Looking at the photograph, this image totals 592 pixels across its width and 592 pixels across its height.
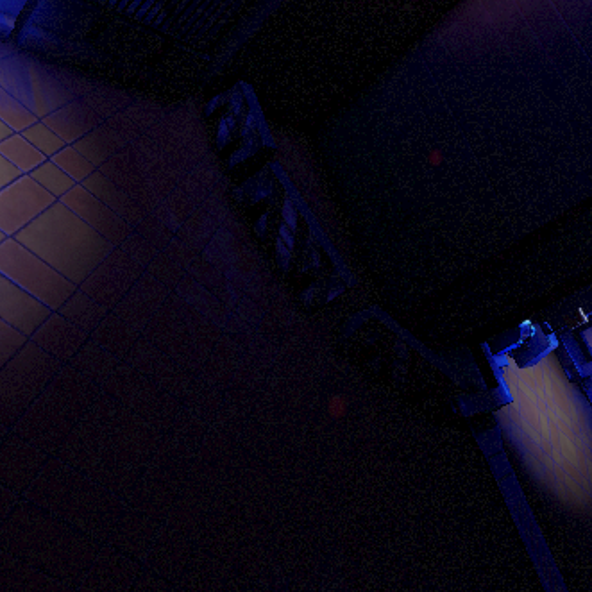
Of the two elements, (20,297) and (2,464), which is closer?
(2,464)

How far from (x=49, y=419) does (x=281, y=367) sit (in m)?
3.34

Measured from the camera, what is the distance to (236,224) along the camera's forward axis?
9.71 m

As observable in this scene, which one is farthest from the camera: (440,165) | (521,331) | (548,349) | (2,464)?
(548,349)

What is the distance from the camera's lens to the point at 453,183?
10.4m

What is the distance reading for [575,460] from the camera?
14149 mm

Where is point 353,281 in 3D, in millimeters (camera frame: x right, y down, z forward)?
(1023, -258, 9540)

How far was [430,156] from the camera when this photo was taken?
1079cm

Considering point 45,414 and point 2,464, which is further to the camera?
point 45,414

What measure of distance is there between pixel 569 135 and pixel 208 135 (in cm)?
628

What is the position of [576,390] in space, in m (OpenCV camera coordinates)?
(8.75, 2.94, 16.69)

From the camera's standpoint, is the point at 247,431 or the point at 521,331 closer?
the point at 247,431

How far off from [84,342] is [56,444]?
1.19 m

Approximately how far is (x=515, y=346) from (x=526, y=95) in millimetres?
6481

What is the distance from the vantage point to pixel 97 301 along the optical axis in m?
7.31

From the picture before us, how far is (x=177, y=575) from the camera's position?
6.35 meters

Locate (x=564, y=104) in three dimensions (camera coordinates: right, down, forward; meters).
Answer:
(4.59, -3.27, 8.96)

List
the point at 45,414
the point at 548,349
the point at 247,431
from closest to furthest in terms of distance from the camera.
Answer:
1. the point at 45,414
2. the point at 247,431
3. the point at 548,349

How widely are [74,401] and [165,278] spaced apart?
217 centimetres

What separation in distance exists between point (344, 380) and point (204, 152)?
453cm

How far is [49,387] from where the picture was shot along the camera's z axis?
21.2ft

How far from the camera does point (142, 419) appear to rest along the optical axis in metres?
6.93

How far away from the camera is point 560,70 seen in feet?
29.5
